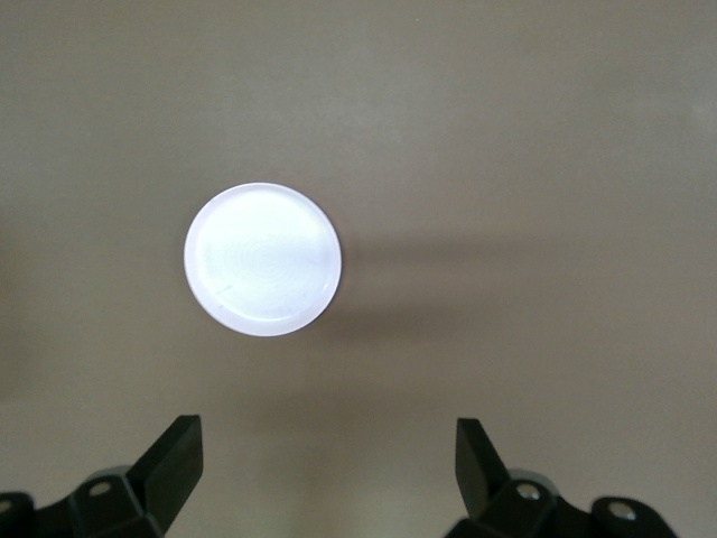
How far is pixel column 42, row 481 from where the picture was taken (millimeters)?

about 588 millimeters

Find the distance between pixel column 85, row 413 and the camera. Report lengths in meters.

about 0.569 meters

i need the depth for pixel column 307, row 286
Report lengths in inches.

about 21.0 inches

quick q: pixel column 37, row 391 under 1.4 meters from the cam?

yes

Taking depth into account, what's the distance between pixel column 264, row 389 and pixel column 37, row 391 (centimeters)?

about 29.9 centimeters

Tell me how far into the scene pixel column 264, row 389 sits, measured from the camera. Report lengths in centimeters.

about 56.2 centimeters

